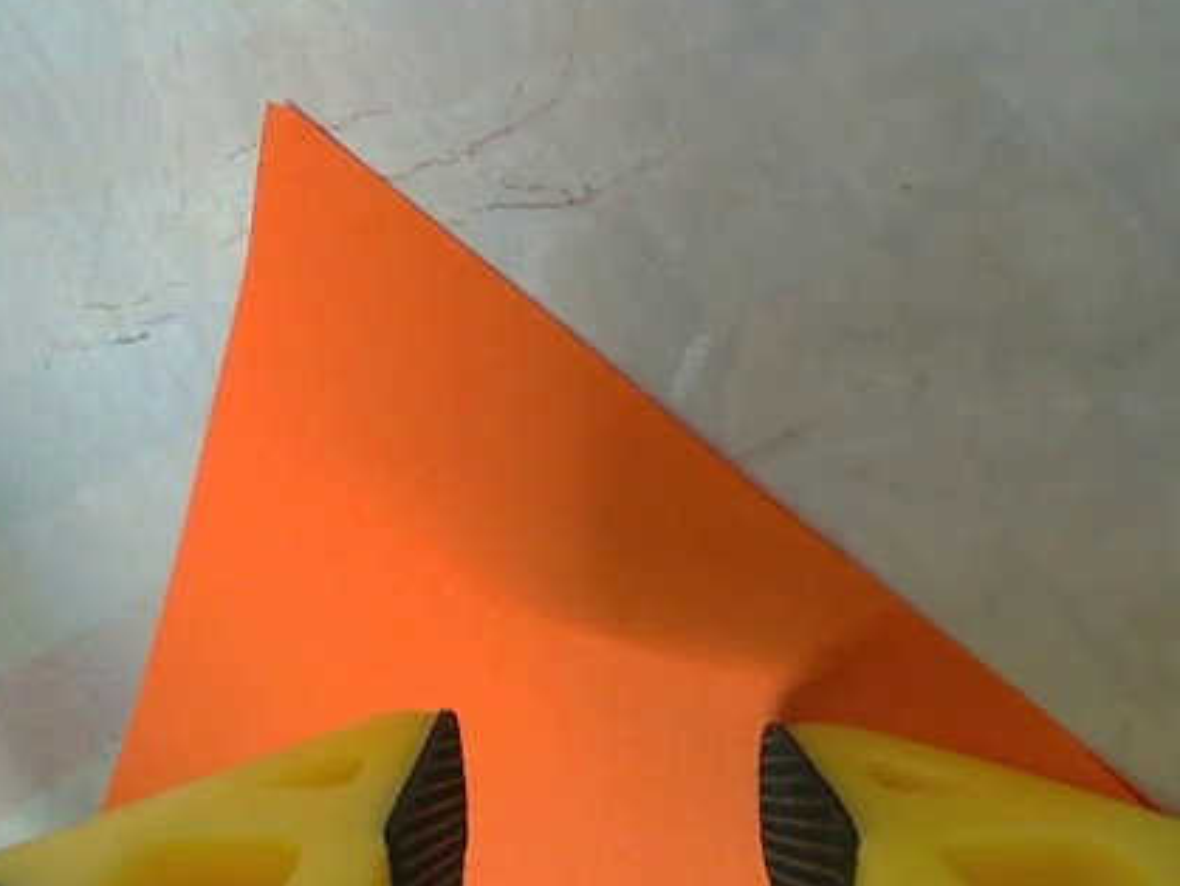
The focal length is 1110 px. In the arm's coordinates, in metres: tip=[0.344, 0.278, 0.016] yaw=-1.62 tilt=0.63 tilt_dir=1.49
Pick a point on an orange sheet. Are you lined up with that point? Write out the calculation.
Orange sheet: pixel (444, 509)
Going straight down, the gripper lands at: (668, 720)
Offset right in the image ≈ -0.026 m
Offset up in the image ≈ 0.013 m
Image right, in the arm's axes = (cos(yaw), sin(yaw)) = (cos(-1.62), sin(-1.62)) = (-0.049, -0.999)
Image up, in the arm's axes = (-sin(yaw), cos(yaw)) = (0.999, -0.049)
Move = offset right * image right + offset up * image up = -0.026 * (-0.049, -0.999) + 0.013 * (0.999, -0.049) = (0.014, 0.025) m
Goal = tip + move = (0.344, 0.278) + (0.014, 0.025) = (0.358, 0.303) m
Distance to move = sqrt(0.014^2 + 0.025^2) = 0.029 m
Lined up (within 0.02 m)? 0.029 >= 0.02, so no
